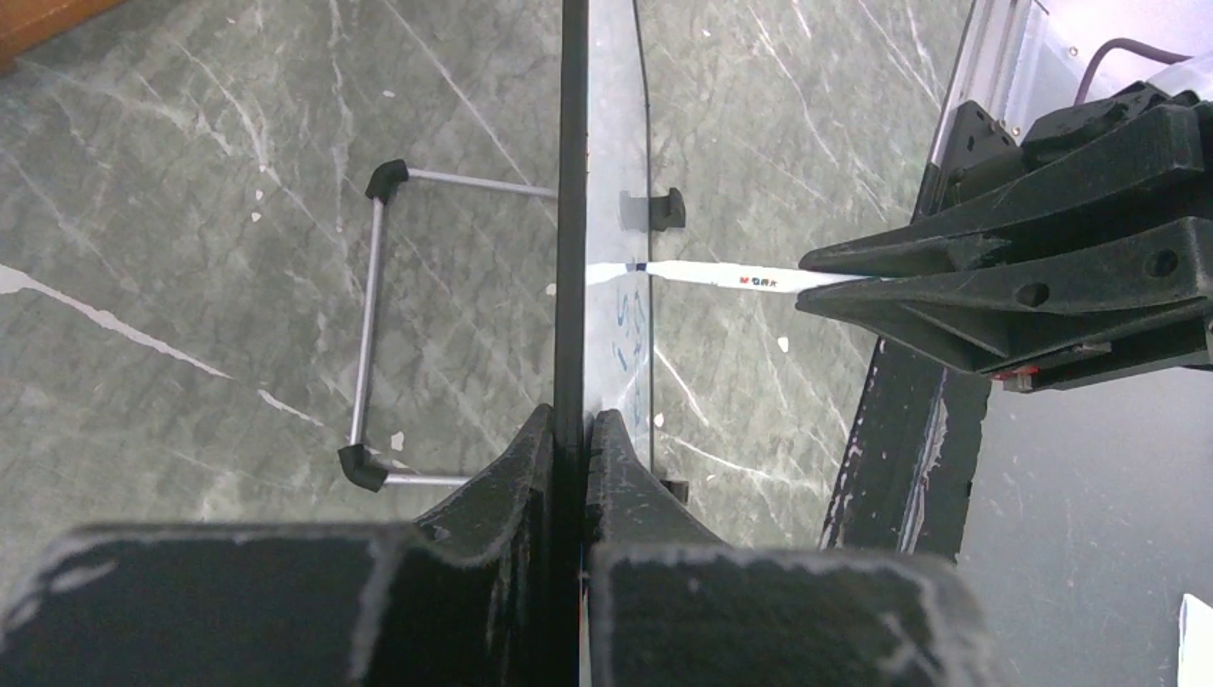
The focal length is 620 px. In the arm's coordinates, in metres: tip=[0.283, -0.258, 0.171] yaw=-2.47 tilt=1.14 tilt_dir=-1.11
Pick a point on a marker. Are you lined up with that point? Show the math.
Marker: at (777, 279)
Where the gripper would land, going straight down: (450, 449)
Error right in the picture ≈ 0.102 m
Error up in the picture ≈ 0.064 m
Picture right, in the arm's axes = (cos(yaw), sin(yaw)) = (cos(-2.47), sin(-2.47)) = (-0.783, -0.622)
Picture up, in the arm's axes = (-sin(yaw), cos(yaw)) = (0.622, -0.783)
Move = error right · picture right + error up · picture up = 0.102 · (-0.783, -0.622) + 0.064 · (0.622, -0.783) = (-0.040, -0.114) m
New position = tip + move = (0.283, -0.258) + (-0.040, -0.114) = (0.243, -0.372) m
Length of the move = √((-0.040)² + (-0.114)²) = 0.121 m
Lined up (within 0.02 m)? 0.121 ≥ 0.02, so no
